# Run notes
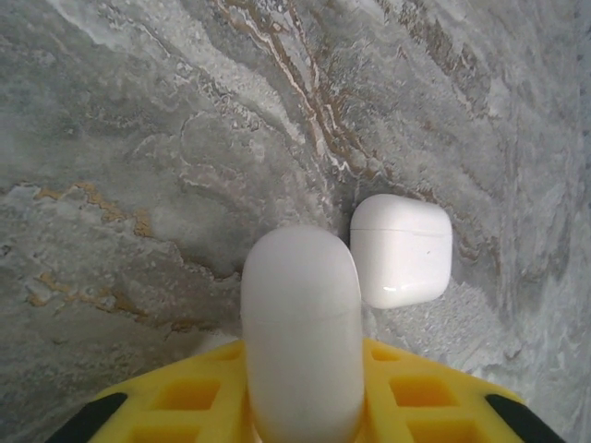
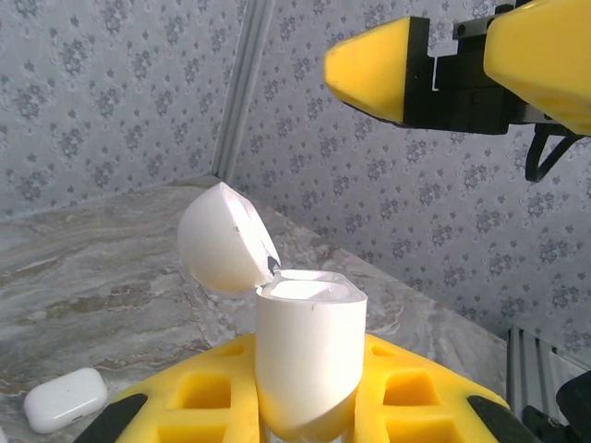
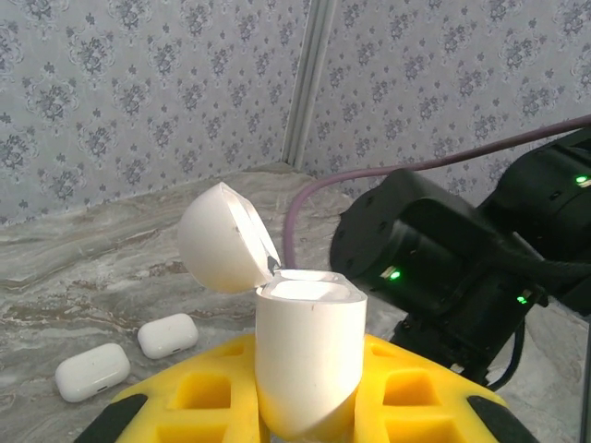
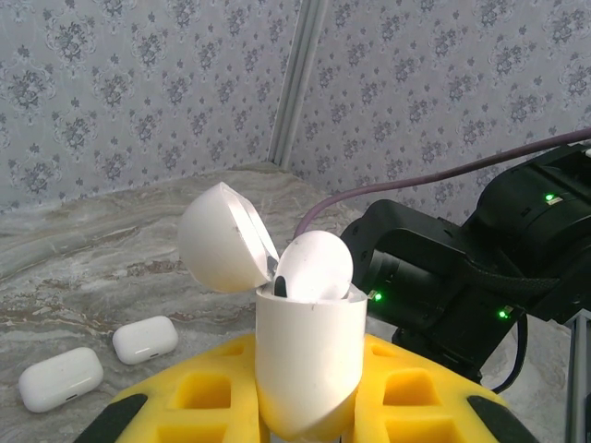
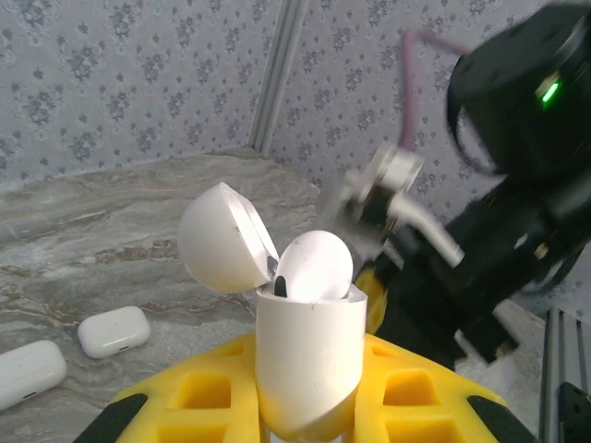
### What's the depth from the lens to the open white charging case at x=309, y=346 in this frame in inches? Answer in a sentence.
In this image, the depth of the open white charging case at x=309, y=346 is roughly 2.4 in.

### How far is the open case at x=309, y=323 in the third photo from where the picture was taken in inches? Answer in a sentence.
From where the picture was taken, the open case at x=309, y=323 in the third photo is about 2.4 in away.

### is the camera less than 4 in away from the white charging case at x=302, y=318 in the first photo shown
yep

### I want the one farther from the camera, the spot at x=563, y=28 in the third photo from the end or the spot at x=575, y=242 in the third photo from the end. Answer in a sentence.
Comparing how far the spot at x=563, y=28 in the third photo from the end and the spot at x=575, y=242 in the third photo from the end are from the camera, the farther is the spot at x=563, y=28 in the third photo from the end.

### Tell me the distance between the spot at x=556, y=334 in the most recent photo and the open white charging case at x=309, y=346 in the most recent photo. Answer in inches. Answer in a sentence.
The distance separating the spot at x=556, y=334 in the most recent photo and the open white charging case at x=309, y=346 in the most recent photo is roughly 26.2 in.

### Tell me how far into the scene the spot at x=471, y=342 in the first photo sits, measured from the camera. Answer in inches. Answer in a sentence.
The camera sees the spot at x=471, y=342 in the first photo at a depth of 9.0 in.

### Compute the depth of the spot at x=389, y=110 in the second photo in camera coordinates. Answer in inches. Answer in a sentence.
From the look of it, the spot at x=389, y=110 in the second photo is 7.9 in from the camera.

